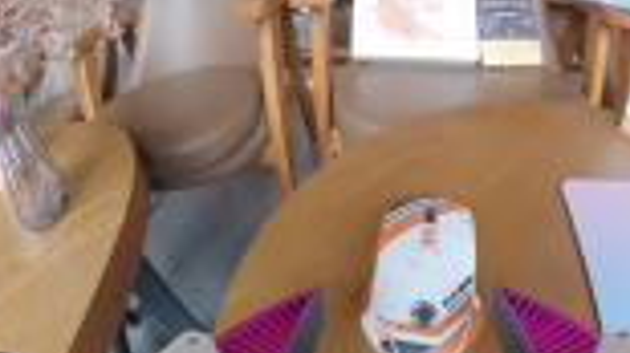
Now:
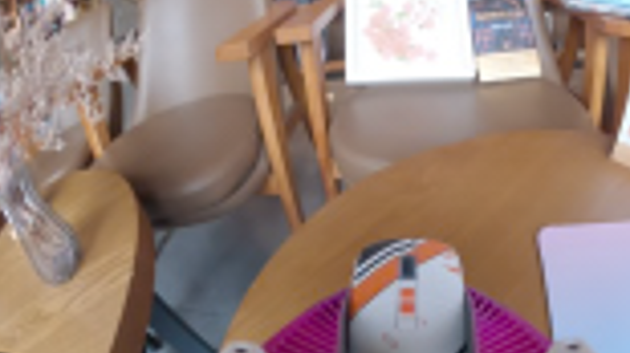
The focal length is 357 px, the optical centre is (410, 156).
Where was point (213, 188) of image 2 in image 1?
[211, 149]
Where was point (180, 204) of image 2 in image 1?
[175, 164]
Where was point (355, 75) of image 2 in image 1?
[361, 49]
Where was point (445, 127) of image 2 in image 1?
[450, 102]
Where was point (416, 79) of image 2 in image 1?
[420, 58]
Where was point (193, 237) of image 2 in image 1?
[178, 211]
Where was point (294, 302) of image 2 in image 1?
[313, 241]
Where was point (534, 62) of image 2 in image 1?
[536, 52]
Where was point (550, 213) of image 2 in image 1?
[569, 170]
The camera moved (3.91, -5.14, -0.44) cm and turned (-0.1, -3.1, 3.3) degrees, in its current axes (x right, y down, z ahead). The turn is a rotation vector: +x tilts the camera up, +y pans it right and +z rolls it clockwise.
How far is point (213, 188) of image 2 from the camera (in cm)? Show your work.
In image 1: (211, 149)
Lens distortion: too large to triangulate
Estimated depth ~ 56.0 cm
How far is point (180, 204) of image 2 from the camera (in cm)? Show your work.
In image 1: (175, 164)
Lens distortion: too large to triangulate
Estimated depth ~ 53.4 cm
